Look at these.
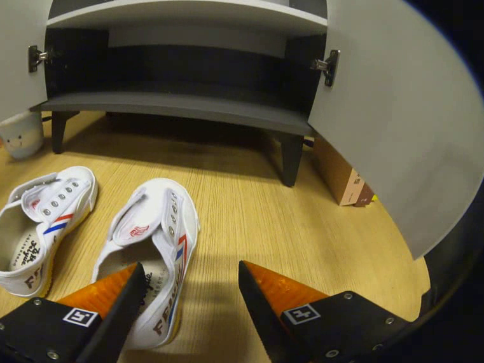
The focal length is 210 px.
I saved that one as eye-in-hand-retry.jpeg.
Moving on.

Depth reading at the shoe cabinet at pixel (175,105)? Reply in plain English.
Estimated at 26.2 cm.
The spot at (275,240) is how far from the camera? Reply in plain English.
Somewhere near 26.4 cm.
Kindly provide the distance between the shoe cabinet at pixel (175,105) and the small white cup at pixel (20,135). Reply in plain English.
Somewhere around 32.2 cm.
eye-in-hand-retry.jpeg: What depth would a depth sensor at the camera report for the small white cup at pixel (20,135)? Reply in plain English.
19.8 cm from the camera.
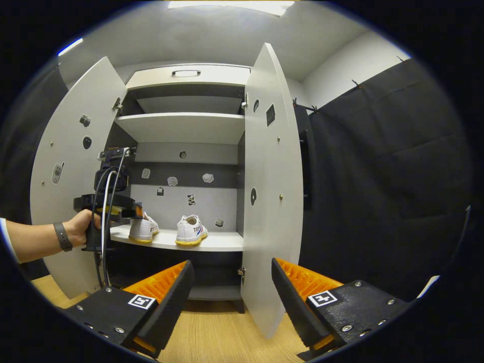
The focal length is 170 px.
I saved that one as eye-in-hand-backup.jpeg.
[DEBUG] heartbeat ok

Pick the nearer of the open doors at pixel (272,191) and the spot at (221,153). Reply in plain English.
That's the open doors at pixel (272,191).
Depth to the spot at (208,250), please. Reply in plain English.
It's roughly 40.2 cm from the lens.
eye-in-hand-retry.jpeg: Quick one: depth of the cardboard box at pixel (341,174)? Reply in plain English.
34.1 cm from the camera.
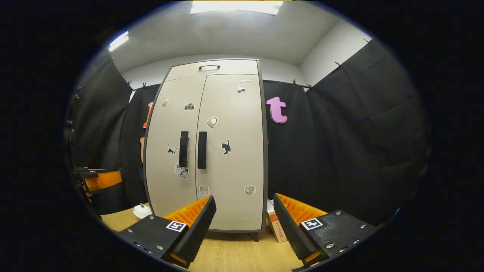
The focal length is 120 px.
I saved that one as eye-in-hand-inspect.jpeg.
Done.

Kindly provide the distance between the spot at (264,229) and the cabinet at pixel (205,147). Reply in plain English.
Straight line: 46.3 cm.
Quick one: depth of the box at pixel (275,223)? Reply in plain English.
About 36.2 cm.
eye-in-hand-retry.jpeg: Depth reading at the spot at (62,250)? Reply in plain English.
It's 15.6 cm away.
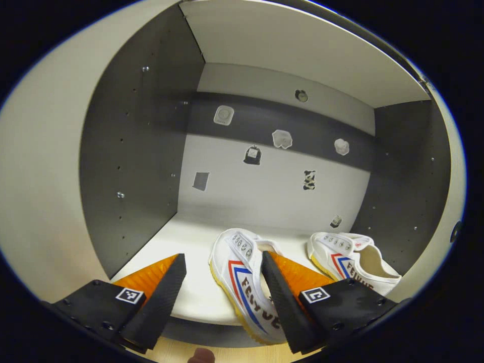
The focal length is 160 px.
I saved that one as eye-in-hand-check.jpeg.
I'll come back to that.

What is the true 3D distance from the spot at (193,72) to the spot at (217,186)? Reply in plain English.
Looks like 29.9 cm.
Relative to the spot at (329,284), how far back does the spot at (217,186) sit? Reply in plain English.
It's 29.7 cm deeper.
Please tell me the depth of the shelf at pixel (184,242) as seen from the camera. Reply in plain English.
Roughly 25.8 cm.
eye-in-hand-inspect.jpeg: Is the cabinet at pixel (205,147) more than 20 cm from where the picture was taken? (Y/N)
Y
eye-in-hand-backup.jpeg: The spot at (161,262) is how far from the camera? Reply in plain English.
58.6 cm.
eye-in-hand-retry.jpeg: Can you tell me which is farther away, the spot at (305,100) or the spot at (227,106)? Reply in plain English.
The spot at (305,100) is the more distant one.
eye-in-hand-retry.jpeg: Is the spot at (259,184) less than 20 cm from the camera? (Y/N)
N
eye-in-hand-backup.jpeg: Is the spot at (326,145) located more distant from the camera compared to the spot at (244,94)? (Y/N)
Y
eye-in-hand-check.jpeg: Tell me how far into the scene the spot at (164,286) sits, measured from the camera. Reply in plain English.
I'd say 7.8 cm.
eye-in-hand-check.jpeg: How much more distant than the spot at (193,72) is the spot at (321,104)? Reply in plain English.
Roughly 7.9 cm farther from the camera.
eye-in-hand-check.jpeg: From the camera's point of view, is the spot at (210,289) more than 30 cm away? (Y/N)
N
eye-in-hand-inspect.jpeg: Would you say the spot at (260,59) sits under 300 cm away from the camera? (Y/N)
Y
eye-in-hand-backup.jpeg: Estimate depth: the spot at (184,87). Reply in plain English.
The spot at (184,87) sits about 48.8 cm away.
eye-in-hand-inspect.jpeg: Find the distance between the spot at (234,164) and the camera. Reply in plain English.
I'd say 41.7 cm.
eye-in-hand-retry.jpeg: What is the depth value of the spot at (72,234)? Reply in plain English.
About 17.9 cm from the camera.
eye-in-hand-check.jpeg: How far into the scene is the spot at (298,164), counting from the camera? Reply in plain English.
Somewhere near 36.7 cm.
